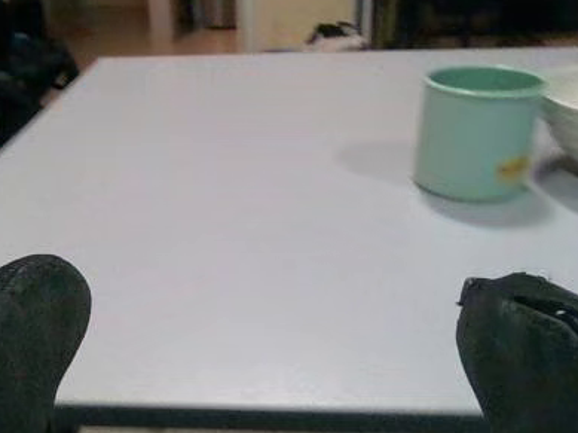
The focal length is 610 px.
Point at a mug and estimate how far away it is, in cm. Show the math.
Pixel: (477, 133)
Opposite edges: (419, 126), (533, 140)
Size in pixels = √((533 − 419)² + (140 − 126)²) = 115 px
Actual size ≈ 7.5 cm
Depth = focal length × actual size / size in pixels = 610 × 7.5 / 115 = 39.8 cm
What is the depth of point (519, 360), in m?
0.08
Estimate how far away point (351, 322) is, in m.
0.31
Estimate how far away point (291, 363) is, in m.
0.28
